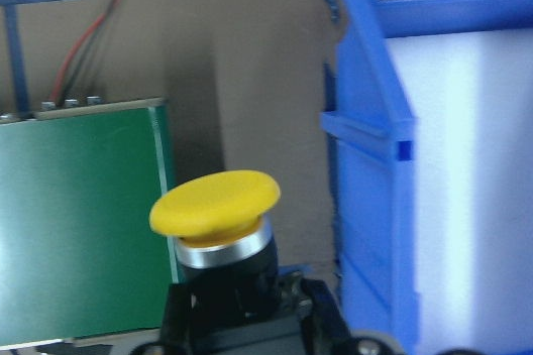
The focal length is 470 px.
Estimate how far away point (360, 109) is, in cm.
29.5
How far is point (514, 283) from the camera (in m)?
0.369
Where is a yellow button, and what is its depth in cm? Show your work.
Position in the image: (217, 208)
Endpoints: (151, 225), (279, 193)
Span in pixels = sqrt((279 - 151)^2 + (225 - 193)^2) = 132 px
Physical span ≈ 4.1 cm
Distance = focal length * physical span / span in pixels = 470 * 4.1 / 132 = 14.6 cm
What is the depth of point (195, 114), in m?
0.367
